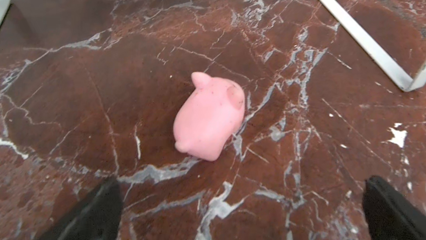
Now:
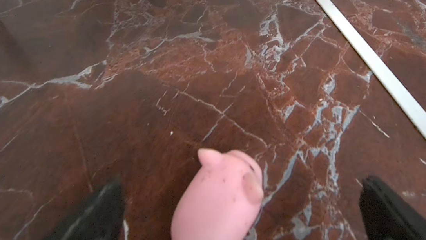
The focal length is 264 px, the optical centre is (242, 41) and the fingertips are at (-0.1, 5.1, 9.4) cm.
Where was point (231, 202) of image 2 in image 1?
[218, 105]
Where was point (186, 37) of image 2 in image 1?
[180, 6]
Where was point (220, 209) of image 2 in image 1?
[210, 110]
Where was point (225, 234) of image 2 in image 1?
[215, 126]
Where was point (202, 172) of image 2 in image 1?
[195, 91]
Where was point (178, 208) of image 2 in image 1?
[178, 115]
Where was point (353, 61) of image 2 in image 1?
[324, 16]
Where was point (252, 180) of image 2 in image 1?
[234, 90]
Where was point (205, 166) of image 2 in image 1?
[198, 86]
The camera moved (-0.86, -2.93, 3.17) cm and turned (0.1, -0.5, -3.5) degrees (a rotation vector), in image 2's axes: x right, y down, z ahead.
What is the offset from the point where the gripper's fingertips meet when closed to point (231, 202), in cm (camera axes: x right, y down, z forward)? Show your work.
Match in image 1: (218, 105)
Lens distortion: small
Without the rotation = (218, 105) rotated by (-0.1, 0.5, 3.5) degrees = (216, 104)
Parallax in y = 104 - 202 = -98 px
Pixels from centre = 104 - 41 = 63 px
Depth = (focal length * move down - pixels from centre * move ahead) / parallax = (264 * (-2.93) - 63 * 3.17) / (-98) = (-773.52 - 199.71) / (-98) = -973.23 / (-98) = 9.9 cm
Right of the camera ≈ -0.4 cm
Down from the camera ≈ 5.7 cm
Offset = (right, down, depth) - fingertips = (-0.4, 5.7, 9.9) - (-0.1, 5.1, 9.4) = (-0.3, 0.6, 0.5) cm
Between the fingers? yes
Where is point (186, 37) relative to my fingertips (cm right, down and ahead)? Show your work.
Match in image 1: (180, 6)
Lens distortion: small, but non-square pixels can throw off triangulation
Depth ≈ 21.0 cm
Right of the camera = (x - centre x) * depth / focal length = (186 - 242) * 21.0 / 264 = -4.5 cm
Down from the camera = (y - centre y) * depth / focal length = (37 - 41) * 21.0 / 264 = -0.3 cm
Offset = (right, down, depth) - fingertips = (-4.5, -0.3, 21.0) - (-0.1, 5.1, 9.4) = (-4.4, -5.4, 11.6) cm
Between the fingers? no
